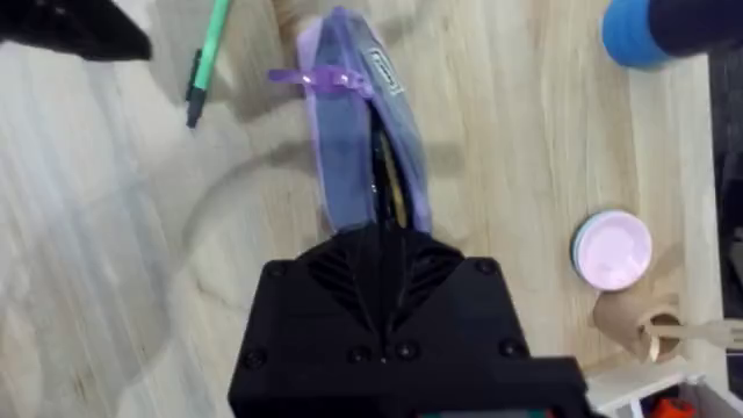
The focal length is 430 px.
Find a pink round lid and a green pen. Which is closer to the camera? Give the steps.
Pink round lid: at (612, 244), depth: about 42.7 cm
Green pen: at (204, 59), depth: about 35.0 cm
Compare the depths: 35.0 < 42.7
Closer: green pen
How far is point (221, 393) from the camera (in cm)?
40.4
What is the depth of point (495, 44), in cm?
39.0
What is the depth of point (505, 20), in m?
0.388
